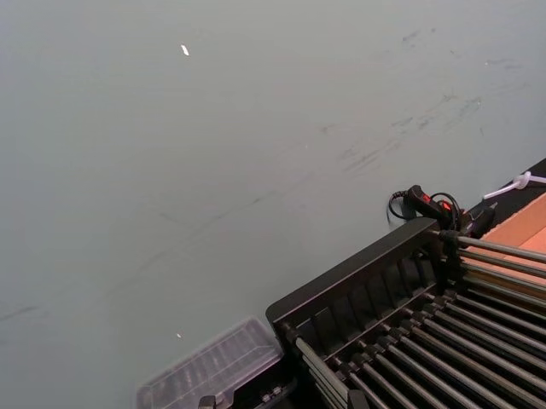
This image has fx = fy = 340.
[request] In this image, is the surface at (101, 58) over 200 mm away from the camera?
[reply] Yes.
[request] The surface at (399, 163) or the surface at (266, 338), farther from camera?
[reply] The surface at (399, 163).
[request] which of the surface at (405, 322) and the surface at (507, 82) does the camera see from farther away
[reply] The surface at (507, 82).
[request] For this image, is the surface at (9, 186) less than 700 mm away from the camera?
[reply] Yes.
